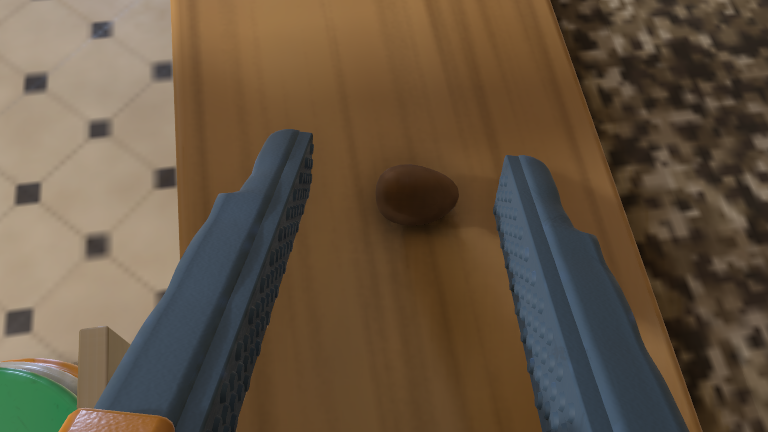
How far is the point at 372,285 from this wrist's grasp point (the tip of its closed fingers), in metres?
0.038

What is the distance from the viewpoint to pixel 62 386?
2.865ft

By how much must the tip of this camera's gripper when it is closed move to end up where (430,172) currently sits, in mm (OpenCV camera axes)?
(8, -1, 17)

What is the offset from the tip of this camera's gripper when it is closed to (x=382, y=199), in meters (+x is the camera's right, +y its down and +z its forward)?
(-0.006, 0.007, 0.017)

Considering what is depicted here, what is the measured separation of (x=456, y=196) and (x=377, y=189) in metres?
0.023

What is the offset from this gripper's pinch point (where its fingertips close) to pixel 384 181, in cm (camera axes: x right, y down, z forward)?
(-0.6, 0.2, 1.6)

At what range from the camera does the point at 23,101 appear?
1.277 m

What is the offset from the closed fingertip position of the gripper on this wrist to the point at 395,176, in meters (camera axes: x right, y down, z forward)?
(-0.002, 0.000, 0.015)

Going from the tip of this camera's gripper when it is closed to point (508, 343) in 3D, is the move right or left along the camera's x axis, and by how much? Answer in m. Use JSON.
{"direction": "right", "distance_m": 0.030}

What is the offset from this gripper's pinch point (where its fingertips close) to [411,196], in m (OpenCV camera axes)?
(0.002, 0.006, 0.014)

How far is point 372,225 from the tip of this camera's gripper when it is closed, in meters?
0.032

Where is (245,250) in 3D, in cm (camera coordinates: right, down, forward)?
(-2.4, 0.6, 11.2)

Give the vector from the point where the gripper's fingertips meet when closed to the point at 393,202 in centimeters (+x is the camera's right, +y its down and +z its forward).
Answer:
(-0.3, 0.8, 1.5)

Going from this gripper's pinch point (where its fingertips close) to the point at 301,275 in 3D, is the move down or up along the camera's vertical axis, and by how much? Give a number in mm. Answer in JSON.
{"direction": "down", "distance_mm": 29}

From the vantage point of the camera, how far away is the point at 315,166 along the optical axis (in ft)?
0.664

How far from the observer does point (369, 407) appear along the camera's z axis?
0.172 m

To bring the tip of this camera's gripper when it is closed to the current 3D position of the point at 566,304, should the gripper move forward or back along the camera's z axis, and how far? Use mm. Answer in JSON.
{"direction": "back", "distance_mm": 59}

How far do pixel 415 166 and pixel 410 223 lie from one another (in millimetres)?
17

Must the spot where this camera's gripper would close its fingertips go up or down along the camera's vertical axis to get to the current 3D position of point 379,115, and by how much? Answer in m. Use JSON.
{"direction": "up", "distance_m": 0.022}

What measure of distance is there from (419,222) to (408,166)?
1.7cm
